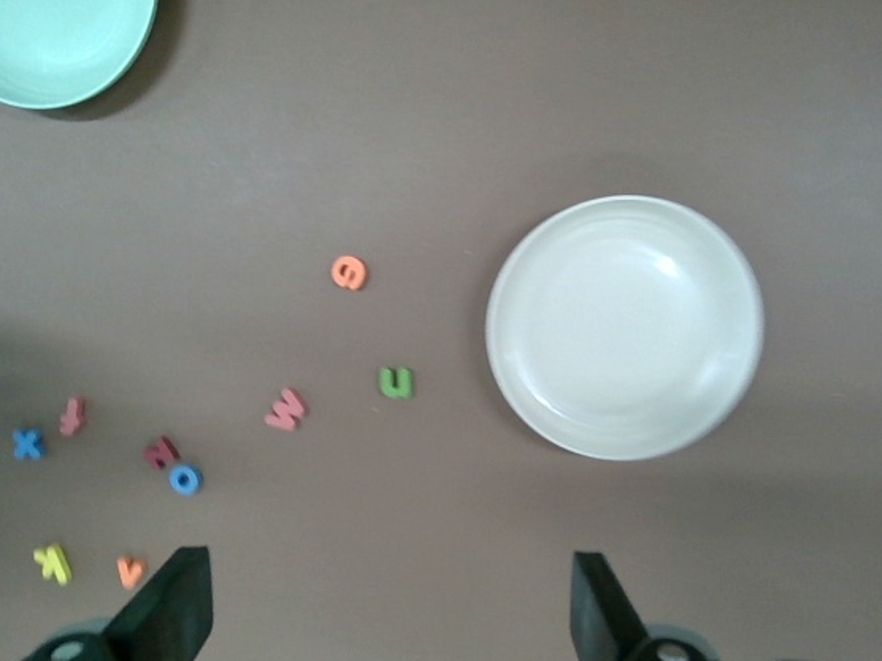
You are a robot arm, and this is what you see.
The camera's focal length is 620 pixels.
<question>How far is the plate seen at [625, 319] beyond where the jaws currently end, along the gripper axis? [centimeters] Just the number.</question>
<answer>31.4</answer>
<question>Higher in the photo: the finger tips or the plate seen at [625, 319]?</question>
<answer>the plate seen at [625, 319]</answer>
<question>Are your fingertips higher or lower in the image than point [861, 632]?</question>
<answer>higher</answer>
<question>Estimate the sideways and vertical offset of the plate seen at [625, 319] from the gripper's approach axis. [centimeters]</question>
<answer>right 15.9, up 4.1</answer>
